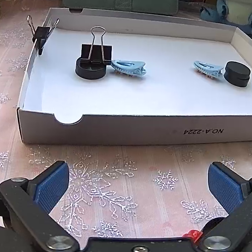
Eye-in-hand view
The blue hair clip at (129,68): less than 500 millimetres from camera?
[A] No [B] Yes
B
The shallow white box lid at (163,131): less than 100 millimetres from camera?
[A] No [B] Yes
A
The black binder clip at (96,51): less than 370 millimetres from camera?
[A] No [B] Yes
B
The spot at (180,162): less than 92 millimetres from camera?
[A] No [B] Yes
A
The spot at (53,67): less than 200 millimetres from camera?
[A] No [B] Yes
A
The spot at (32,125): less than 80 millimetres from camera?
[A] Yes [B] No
B
